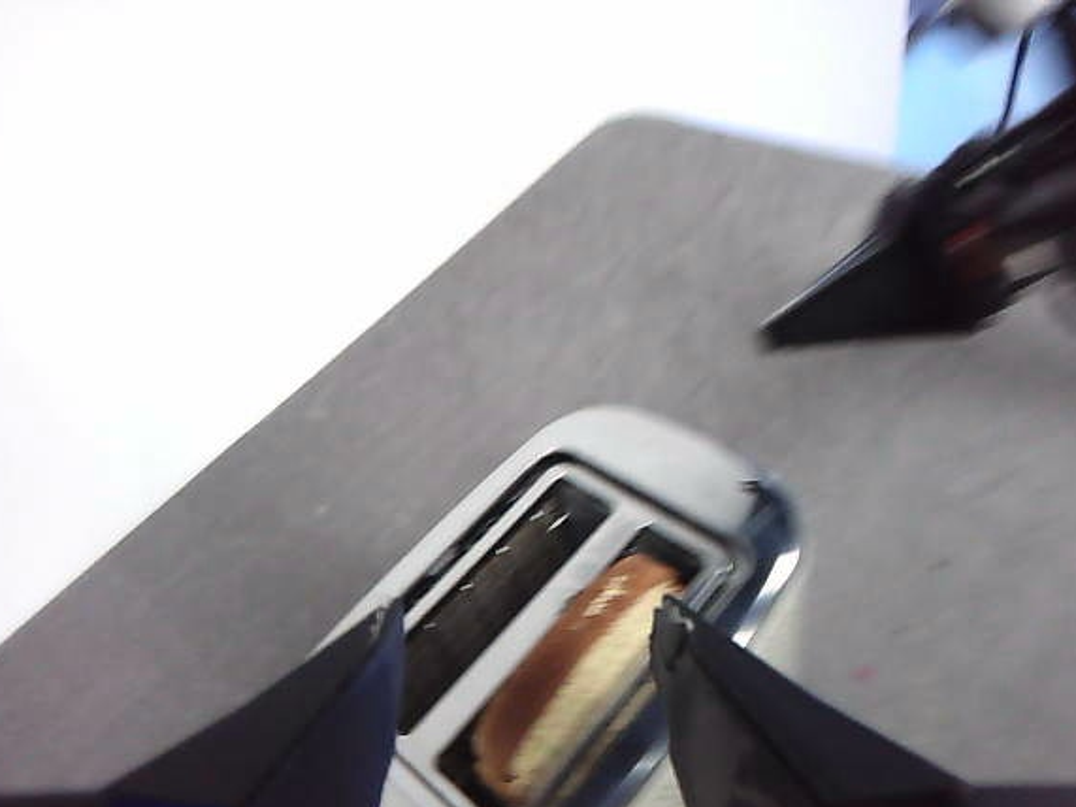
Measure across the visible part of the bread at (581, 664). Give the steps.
Physical size ~ 10.7 cm
Endpoints: (486, 782), (663, 564)
Size in pixels = sqrt((663 - 486)**2 + (782 - 564)**2) = 281 px
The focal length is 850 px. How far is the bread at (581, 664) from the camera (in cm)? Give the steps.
Depth = focal length * physical size / size in pixels = 850 * 10.7 / 281 = 32.4 cm
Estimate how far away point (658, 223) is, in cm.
81.7
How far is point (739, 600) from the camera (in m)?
0.360
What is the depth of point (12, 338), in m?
0.576
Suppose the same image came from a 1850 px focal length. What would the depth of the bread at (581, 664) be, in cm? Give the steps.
Depth = focal length * physical size / size in pixels = 1850 * 10.7 / 281 = 70.4 cm
